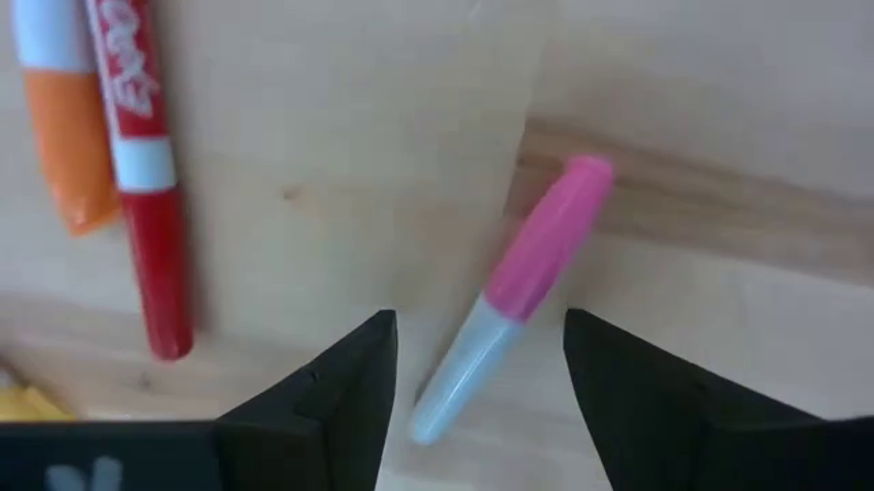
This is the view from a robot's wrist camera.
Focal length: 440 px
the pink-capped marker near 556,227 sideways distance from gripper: right: 1.3 cm
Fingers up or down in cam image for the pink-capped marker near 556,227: up
